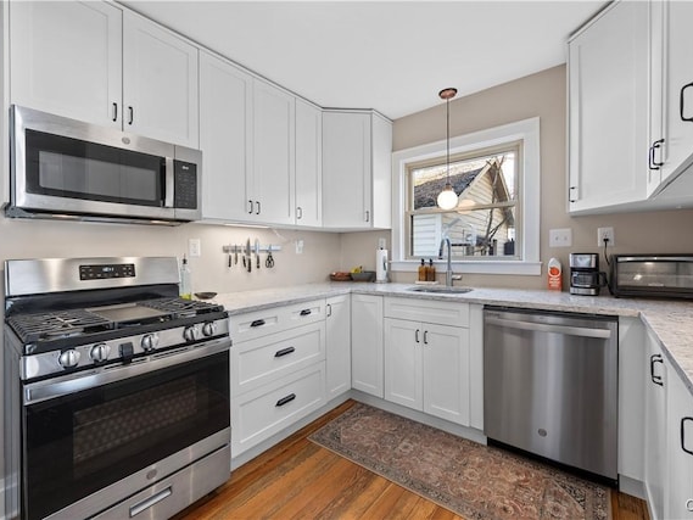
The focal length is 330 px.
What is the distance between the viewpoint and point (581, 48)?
1.93 metres

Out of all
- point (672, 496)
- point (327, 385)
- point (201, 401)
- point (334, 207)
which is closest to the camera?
point (672, 496)

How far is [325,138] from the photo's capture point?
9.51ft

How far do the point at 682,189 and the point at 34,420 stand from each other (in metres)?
2.62

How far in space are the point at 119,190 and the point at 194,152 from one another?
0.46m

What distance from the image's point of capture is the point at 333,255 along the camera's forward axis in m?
3.45

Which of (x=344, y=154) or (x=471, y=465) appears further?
(x=344, y=154)

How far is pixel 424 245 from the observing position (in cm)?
312

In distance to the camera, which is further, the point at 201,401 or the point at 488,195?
the point at 488,195

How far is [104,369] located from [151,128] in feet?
4.15

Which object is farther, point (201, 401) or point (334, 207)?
point (334, 207)

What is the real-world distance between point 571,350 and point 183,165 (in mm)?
2327

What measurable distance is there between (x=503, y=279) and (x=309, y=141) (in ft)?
6.30

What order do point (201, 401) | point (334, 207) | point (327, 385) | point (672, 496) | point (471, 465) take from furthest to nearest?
point (334, 207), point (327, 385), point (471, 465), point (201, 401), point (672, 496)

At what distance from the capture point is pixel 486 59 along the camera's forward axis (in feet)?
7.26

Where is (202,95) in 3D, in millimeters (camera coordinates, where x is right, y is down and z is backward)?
(-886, -1014, -2030)

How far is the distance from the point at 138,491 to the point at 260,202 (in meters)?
1.71

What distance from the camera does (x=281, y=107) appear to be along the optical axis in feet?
8.28

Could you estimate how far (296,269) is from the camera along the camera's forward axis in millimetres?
3058

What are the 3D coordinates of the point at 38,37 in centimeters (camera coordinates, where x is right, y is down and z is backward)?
(-134, -97, -143)

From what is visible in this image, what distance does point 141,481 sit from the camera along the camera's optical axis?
1374 mm

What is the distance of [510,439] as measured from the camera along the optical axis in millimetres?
1952

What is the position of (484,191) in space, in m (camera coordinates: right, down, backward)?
(1.17, -0.58, -2.81)
